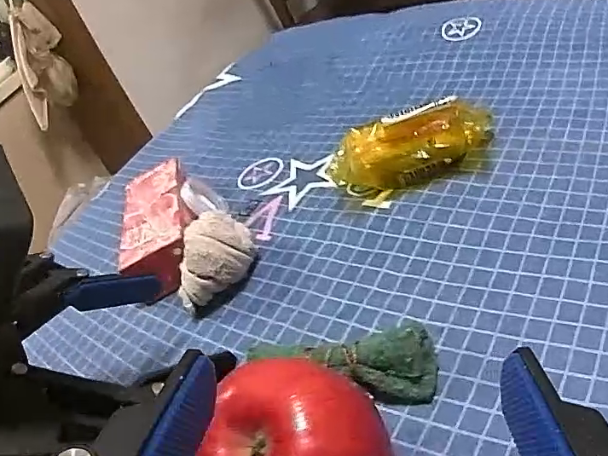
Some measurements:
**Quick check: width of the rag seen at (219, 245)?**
About 5.4 cm.

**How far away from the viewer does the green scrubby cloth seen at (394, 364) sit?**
About 22.6 cm.

